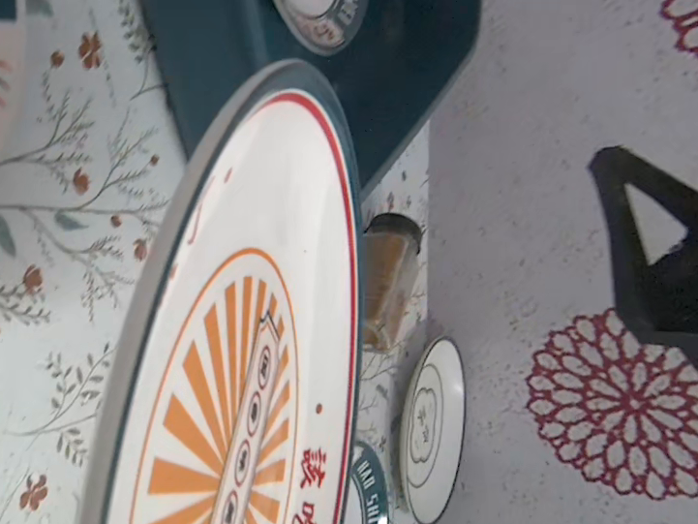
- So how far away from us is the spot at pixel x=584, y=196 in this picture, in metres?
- Roughly 0.78 metres
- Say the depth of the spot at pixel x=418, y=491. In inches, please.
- Roughly 29 inches
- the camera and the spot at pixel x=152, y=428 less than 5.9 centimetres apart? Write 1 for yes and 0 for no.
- 0
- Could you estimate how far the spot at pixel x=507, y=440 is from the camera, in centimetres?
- Roughly 83 centimetres
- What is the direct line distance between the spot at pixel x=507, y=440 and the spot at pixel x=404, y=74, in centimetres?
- Roughly 43 centimetres
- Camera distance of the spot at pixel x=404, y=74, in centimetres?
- Roughly 56 centimetres
